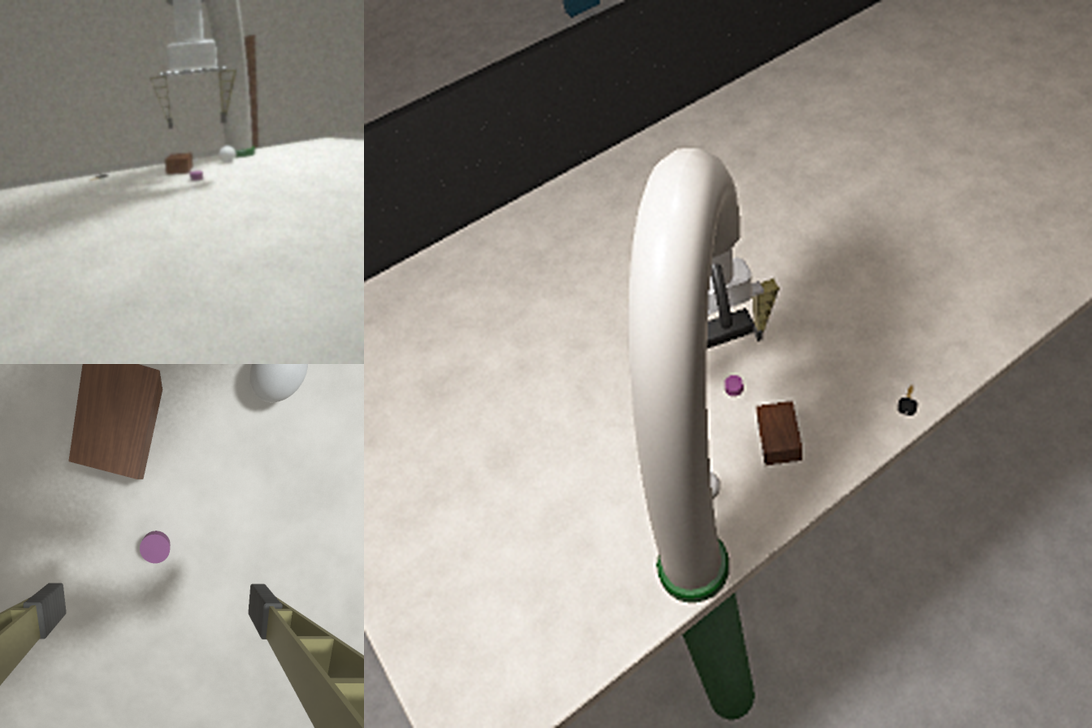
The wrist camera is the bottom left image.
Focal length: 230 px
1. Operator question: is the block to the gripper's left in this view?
yes
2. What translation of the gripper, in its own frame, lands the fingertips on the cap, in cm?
0.9 centimetres left, 0.1 centimetres up and 9.0 centimetres forward
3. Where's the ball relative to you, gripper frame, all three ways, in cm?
7.9 centimetres right, 13.2 centimetres up and 6.8 centimetres forward
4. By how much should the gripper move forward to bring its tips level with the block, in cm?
7.0 centimetres
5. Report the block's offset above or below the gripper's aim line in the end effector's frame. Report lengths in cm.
10.5 centimetres up
